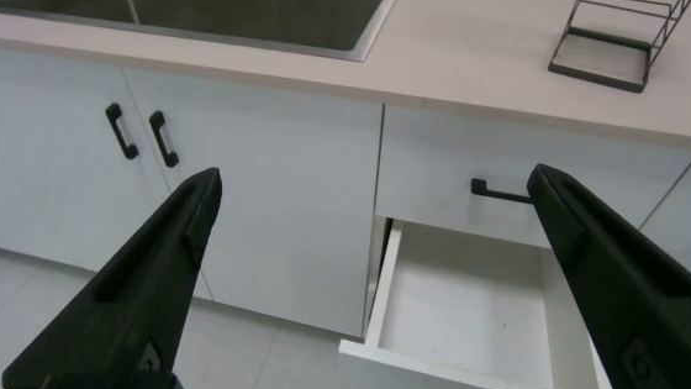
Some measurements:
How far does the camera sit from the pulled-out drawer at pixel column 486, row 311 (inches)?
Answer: 29.3
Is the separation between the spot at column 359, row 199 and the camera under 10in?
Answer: no
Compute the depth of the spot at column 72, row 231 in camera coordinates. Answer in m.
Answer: 0.960
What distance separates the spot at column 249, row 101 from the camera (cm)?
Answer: 58.5
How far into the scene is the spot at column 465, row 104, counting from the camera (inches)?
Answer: 19.5
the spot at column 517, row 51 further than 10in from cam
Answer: yes
